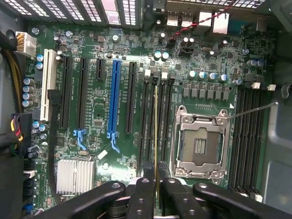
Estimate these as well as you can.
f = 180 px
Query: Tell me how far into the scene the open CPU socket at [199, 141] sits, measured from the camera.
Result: Roughly 0.236 m.
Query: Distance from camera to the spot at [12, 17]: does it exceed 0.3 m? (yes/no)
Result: no
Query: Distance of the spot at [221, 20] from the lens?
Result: It's about 0.204 m away.
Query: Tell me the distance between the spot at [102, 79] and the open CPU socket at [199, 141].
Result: Just about 0.148 m.
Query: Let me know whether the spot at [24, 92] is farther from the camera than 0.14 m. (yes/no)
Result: yes
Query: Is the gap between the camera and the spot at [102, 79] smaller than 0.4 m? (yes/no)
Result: yes
